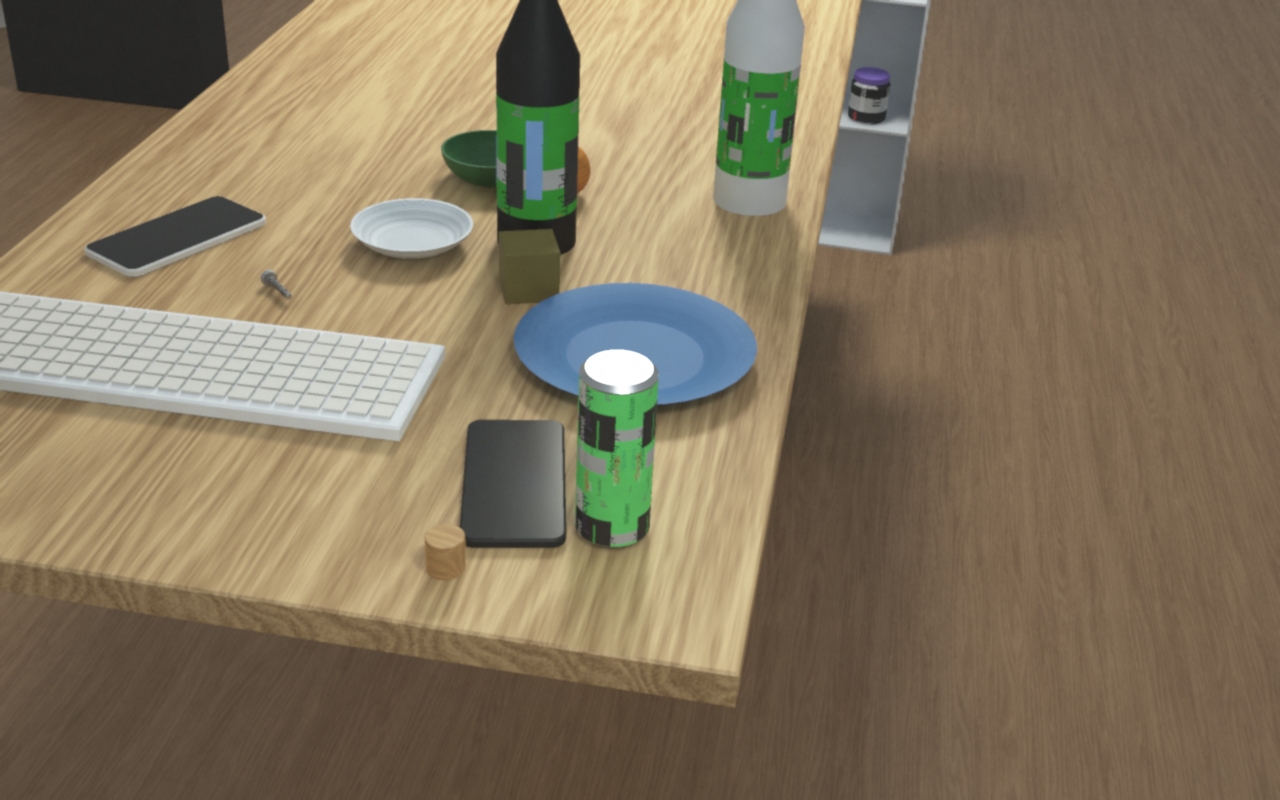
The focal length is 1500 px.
The camera is separated from the surface at 603,586 by 1.01 metres.
The bolt at 272,280 is at a depth of 1.33 metres.
In camera coordinates, the can at 615,448 has a depth of 1.00 metres.
The camera sees the cube at 528,265 at a depth of 1.32 metres.
As for the surface at 823,795 and the plate at 645,325, the farther away is the surface at 823,795.
Measured point to point, the plate at 645,325 and the cube at 528,265 are 0.12 metres apart.
